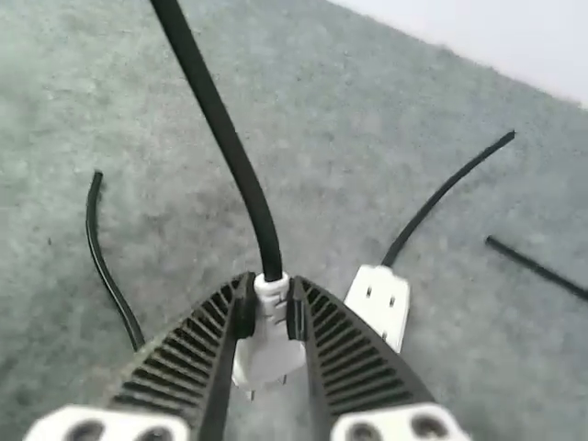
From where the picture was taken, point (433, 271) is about 9 in away.
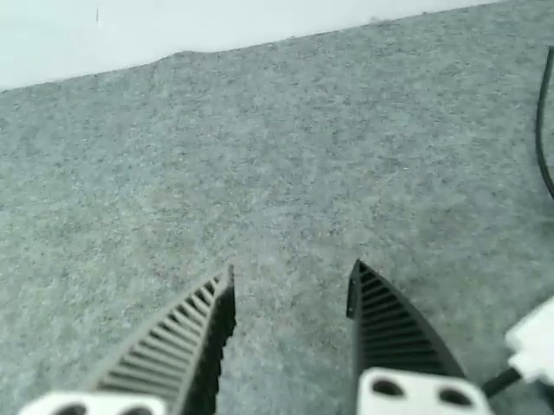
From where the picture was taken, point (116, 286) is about 9 in away.
